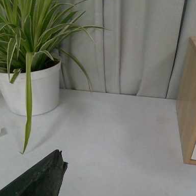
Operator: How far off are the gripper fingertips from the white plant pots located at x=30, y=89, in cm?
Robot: 37.5 cm
